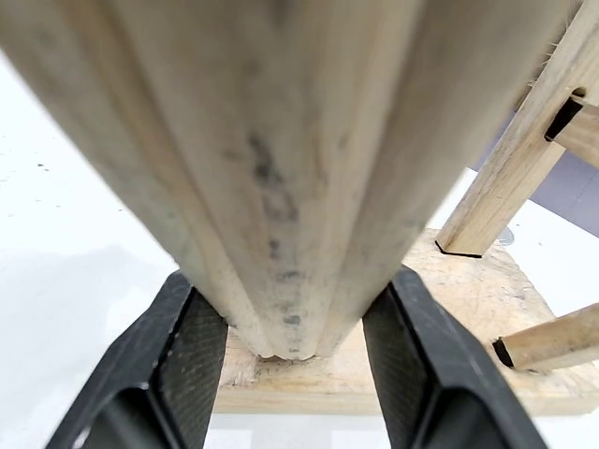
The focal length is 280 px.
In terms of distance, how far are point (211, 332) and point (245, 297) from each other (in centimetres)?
1.6

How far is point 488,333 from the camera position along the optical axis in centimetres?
16.1

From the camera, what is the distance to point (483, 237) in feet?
0.65

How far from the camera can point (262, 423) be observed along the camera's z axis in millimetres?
128

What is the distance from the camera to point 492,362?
5.6cm

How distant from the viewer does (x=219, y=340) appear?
0.08 meters

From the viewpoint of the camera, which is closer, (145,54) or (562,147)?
(145,54)

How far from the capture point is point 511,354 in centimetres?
14.6

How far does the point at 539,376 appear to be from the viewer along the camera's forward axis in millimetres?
144

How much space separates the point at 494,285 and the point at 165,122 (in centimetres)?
21.8

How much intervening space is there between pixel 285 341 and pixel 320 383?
0.145ft

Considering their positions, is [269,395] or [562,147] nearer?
[269,395]

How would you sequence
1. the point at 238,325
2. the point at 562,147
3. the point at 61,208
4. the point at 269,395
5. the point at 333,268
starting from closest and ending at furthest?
the point at 333,268
the point at 238,325
the point at 269,395
the point at 562,147
the point at 61,208

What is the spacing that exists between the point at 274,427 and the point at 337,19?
14.7 centimetres

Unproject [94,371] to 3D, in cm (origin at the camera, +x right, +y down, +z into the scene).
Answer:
(-4.1, 2.6, 5.7)

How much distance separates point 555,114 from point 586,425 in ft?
0.57

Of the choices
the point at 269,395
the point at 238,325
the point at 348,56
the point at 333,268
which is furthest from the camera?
the point at 269,395

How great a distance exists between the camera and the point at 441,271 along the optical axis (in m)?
0.19

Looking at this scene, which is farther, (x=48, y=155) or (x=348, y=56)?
(x=48, y=155)

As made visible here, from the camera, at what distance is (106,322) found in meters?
0.16

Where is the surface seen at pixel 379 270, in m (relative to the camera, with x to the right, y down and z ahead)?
(0.017, 0.006, 0.060)

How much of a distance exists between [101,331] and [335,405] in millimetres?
132

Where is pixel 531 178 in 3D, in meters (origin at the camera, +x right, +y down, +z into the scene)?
(0.146, -0.040, 0.177)
